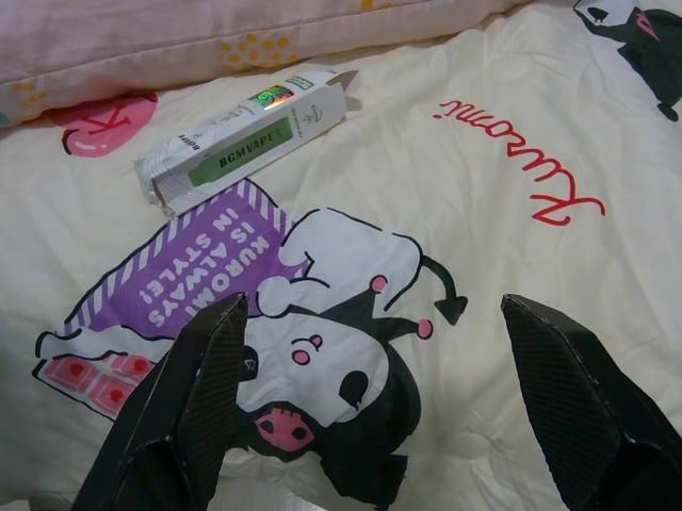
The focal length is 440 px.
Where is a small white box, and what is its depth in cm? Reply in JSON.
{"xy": [199, 162], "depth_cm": 26.9}
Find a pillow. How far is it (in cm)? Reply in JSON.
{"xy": [69, 53], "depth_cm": 27.0}
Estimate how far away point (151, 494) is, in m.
0.068
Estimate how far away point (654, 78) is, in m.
0.364
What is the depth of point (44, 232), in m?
0.269
